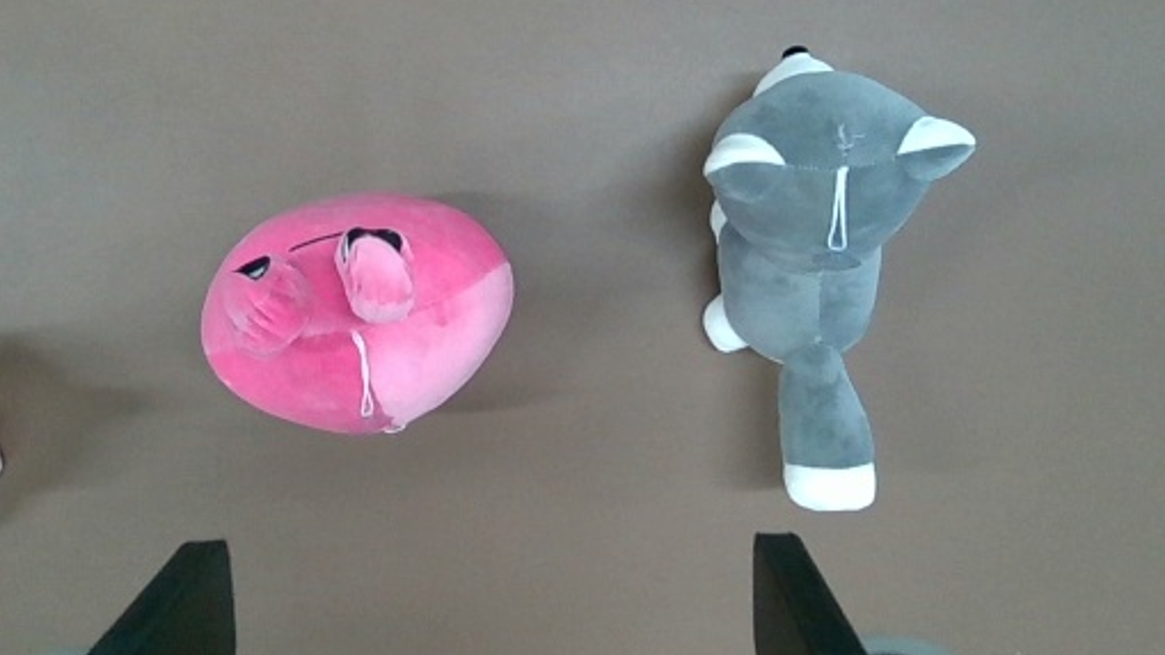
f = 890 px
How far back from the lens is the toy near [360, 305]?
44.8 centimeters from the camera.

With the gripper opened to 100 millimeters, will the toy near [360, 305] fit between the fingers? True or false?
false

